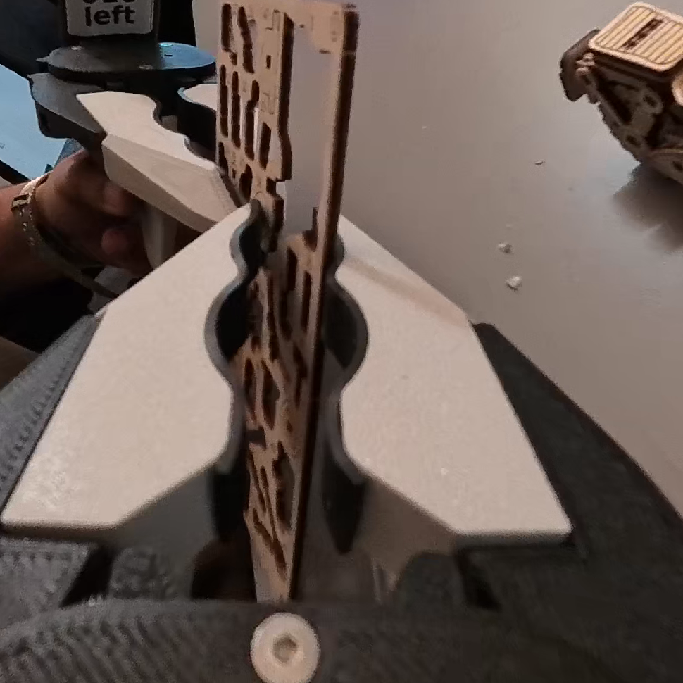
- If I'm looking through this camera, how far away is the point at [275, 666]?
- 0.056 meters.
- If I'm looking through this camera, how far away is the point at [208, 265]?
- 0.104 meters.
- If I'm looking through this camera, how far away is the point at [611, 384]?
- 0.154 meters.
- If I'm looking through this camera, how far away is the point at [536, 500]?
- 0.073 meters.
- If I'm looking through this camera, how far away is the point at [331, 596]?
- 0.176 meters.
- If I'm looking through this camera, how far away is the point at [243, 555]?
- 0.205 meters.
